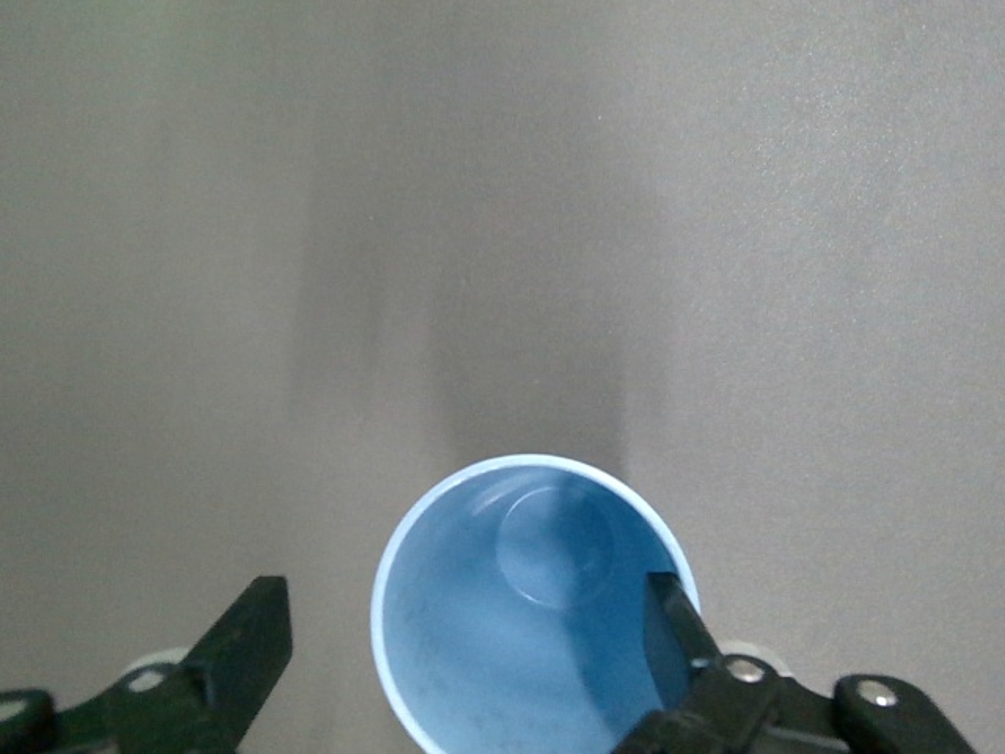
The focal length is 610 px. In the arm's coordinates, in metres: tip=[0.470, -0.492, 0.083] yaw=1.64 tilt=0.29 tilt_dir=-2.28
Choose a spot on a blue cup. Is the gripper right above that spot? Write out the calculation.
Blue cup: at (507, 605)
Where the gripper would land: (524, 561)
Gap right in the image ≈ -0.004 m
Gap up in the image ≈ -0.015 m
Image right, in the arm's axes = (cos(yaw), sin(yaw)) = (cos(1.64), sin(1.64)) = (-0.069, 0.998)
Image up, in the arm's axes = (-sin(yaw), cos(yaw)) = (-0.998, -0.069)
Move = gap right × image right + gap up × image up = -0.004 × (-0.069, 0.998) + (-0.015) × (-0.998, -0.069) = (0.015, -0.003) m
New position = tip + move = (0.470, -0.492) + (0.015, -0.003) = (0.485, -0.495) m
Distance to move = √(0.015² + (-0.003)²) = 0.015 m
Lined up (within 0.02 m)? 0.015 < 0.02, so yes
